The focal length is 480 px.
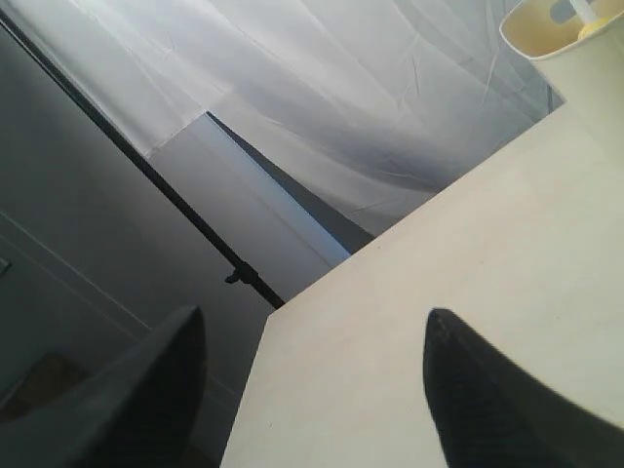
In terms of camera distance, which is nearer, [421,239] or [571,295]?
[571,295]

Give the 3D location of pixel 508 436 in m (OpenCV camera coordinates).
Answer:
(0.030, 0.034, 0.073)

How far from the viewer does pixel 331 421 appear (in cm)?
48.2

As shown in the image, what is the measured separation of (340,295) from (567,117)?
36.6 centimetres

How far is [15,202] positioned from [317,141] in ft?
2.711

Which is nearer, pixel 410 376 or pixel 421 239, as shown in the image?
pixel 410 376

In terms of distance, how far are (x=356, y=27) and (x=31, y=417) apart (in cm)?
76.1

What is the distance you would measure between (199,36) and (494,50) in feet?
1.574

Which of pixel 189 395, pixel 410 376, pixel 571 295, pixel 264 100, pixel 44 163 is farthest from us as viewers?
pixel 44 163

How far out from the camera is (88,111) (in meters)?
0.849

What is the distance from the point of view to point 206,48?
835 mm

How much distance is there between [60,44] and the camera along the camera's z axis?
0.851 m

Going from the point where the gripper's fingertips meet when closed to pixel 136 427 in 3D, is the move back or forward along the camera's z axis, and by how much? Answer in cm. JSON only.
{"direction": "back", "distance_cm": 4.1}

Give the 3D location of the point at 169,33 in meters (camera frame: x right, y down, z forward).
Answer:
(-0.243, -0.306, 0.828)

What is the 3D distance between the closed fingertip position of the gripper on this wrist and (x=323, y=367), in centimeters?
47.5

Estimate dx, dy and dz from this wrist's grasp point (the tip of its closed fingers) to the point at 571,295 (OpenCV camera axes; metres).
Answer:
(0.203, 0.034, 0.260)

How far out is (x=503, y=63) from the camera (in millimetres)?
740

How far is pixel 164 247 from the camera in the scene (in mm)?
1240

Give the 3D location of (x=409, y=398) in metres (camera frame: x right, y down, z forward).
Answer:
(0.087, 0.164, 0.426)

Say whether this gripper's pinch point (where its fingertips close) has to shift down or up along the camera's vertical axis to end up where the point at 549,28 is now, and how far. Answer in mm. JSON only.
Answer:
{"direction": "up", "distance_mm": 239}

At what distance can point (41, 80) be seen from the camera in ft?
3.302

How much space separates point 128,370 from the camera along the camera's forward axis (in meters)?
0.084

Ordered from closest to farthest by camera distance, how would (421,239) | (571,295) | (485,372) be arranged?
(485,372), (571,295), (421,239)

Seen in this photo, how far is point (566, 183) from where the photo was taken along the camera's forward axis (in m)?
0.489

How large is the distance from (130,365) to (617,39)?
0.380m

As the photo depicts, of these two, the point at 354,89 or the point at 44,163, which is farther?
the point at 44,163

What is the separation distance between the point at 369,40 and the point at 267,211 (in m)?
0.488
